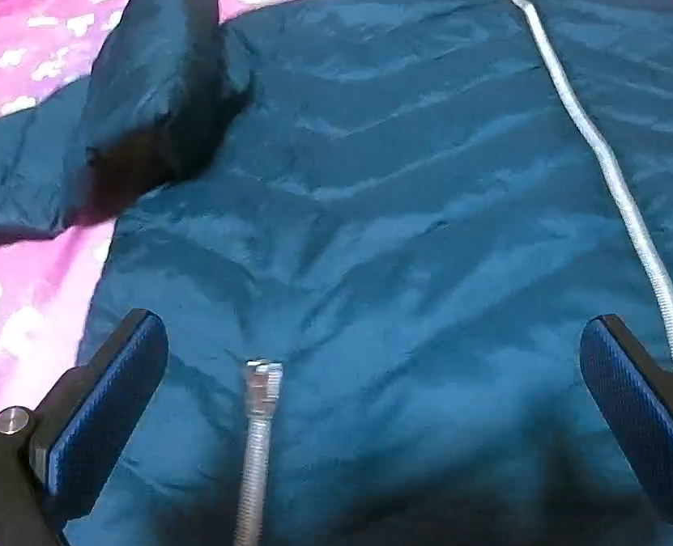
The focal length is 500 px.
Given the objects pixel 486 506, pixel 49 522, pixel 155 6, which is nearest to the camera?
pixel 49 522

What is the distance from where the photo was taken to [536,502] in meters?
0.157

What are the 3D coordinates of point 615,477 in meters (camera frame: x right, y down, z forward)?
(0.100, 0.082, 0.155)

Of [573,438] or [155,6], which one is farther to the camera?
[155,6]

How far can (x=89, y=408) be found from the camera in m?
0.081

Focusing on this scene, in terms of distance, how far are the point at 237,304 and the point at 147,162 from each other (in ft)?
0.322

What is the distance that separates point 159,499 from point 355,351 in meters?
0.104

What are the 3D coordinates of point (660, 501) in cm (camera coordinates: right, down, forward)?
(5.5, 4.4, 6.9)

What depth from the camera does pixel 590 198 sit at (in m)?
0.250

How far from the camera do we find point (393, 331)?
21.5 cm

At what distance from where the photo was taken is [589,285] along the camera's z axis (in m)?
0.214

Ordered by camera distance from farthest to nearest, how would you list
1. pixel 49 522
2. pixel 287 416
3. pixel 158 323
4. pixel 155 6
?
pixel 155 6 > pixel 287 416 > pixel 158 323 > pixel 49 522

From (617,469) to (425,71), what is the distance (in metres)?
0.300

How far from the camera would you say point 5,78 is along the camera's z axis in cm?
46.7

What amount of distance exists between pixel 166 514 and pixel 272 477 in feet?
0.149

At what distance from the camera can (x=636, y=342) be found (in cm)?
9.4

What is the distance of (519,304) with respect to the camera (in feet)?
0.698

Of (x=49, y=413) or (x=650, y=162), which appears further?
(x=650, y=162)

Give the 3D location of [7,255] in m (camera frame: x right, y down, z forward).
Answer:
(-0.222, -0.002, 0.285)

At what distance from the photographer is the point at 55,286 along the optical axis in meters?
0.266

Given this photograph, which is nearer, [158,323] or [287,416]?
[158,323]

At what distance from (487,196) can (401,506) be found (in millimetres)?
168

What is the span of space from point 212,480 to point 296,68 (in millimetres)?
301
